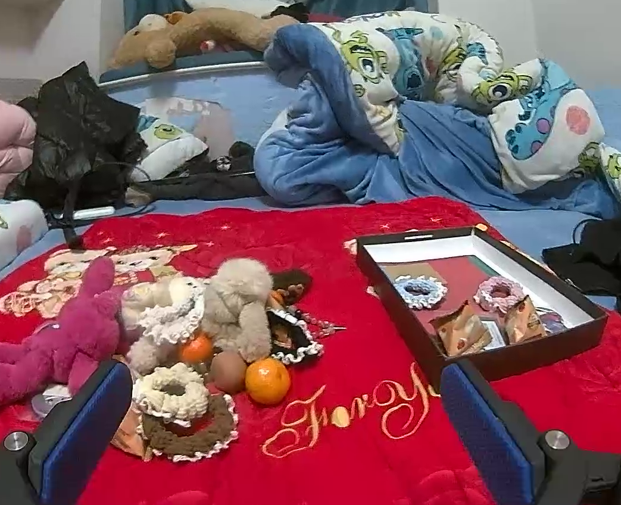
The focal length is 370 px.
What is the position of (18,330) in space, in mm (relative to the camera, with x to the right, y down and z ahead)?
(-358, 96, 340)

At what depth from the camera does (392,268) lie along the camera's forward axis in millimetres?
511

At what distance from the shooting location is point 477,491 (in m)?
0.175

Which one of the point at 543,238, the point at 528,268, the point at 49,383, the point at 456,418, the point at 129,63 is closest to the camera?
the point at 456,418

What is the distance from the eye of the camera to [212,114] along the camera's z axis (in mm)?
1373

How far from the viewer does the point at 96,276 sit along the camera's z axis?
34.9 centimetres

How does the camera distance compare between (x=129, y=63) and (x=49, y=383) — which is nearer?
(x=49, y=383)

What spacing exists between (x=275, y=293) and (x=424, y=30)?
42.08 inches

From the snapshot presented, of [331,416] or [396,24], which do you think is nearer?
[331,416]

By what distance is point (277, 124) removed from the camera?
3.545 ft

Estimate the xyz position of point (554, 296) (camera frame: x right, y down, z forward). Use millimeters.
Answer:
(298, 52, 372)

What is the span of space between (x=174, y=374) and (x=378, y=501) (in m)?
0.181

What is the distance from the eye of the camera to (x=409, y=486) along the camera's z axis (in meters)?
0.191

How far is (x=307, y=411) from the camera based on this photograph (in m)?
0.269

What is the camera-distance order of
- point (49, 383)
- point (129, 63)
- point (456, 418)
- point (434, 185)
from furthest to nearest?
point (129, 63) → point (434, 185) → point (49, 383) → point (456, 418)

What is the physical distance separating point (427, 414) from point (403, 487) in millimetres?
71

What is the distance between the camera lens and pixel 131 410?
0.730 feet

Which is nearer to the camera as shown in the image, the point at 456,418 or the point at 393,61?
the point at 456,418

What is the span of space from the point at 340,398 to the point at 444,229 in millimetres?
381

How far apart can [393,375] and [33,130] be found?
130.9cm

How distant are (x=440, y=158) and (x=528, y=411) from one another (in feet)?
2.737

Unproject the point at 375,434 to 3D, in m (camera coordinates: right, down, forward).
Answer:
(0.049, 0.131, 0.239)

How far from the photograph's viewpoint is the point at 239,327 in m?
0.321
